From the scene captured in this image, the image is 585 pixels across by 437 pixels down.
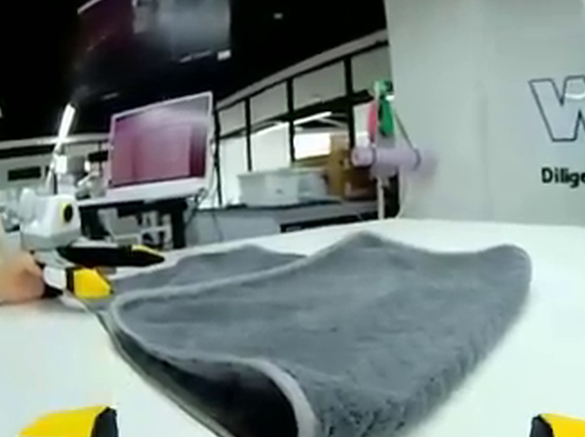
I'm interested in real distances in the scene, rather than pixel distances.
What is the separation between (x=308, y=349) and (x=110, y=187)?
0.99m

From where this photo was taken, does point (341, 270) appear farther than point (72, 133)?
No

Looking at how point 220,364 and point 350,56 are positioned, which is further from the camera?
point 350,56

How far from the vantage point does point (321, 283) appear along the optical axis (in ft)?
1.21

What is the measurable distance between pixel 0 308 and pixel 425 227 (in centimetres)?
93.9

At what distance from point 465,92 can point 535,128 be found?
0.58 metres

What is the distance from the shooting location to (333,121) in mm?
4470

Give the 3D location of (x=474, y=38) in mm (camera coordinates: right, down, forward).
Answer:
(1324, -1376, 2388)

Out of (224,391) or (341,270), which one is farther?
(341,270)

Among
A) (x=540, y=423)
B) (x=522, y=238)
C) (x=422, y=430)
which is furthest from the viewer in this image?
(x=522, y=238)

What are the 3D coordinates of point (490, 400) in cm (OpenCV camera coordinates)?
(10.2, 9.4, 16.2)

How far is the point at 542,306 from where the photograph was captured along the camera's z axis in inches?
11.27

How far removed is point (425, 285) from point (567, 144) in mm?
2531

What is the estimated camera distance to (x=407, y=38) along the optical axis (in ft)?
9.10

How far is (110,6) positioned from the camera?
0.92 metres

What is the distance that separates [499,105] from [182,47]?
2413 millimetres

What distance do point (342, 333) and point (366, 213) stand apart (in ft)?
8.90

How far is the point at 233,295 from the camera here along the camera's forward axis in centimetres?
30.9

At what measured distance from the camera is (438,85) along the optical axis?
8.635 feet

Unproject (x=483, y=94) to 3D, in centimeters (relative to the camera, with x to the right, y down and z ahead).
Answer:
(138.1, -94.0, 244.9)

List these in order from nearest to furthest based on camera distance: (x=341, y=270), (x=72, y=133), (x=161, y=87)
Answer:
(x=341, y=270), (x=161, y=87), (x=72, y=133)

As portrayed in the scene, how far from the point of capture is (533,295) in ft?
1.05

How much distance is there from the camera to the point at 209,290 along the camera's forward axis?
0.33 metres
